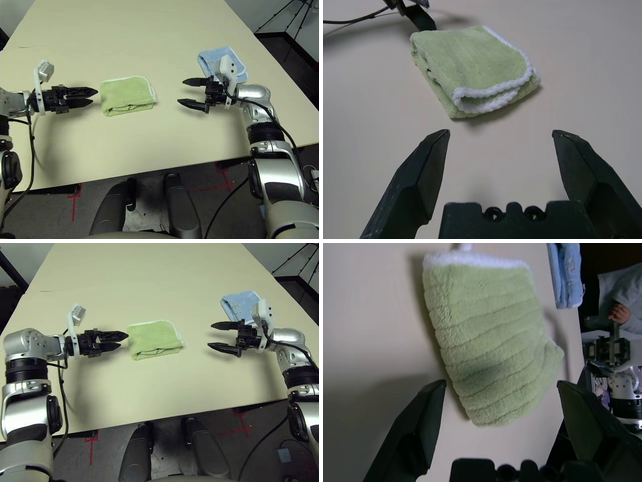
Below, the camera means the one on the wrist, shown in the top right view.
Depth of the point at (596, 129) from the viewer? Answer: 0.213 m
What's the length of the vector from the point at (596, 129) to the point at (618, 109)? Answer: 0.051 m
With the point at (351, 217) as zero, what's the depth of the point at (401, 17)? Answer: 0.226 m
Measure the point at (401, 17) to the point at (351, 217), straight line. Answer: 0.356 m
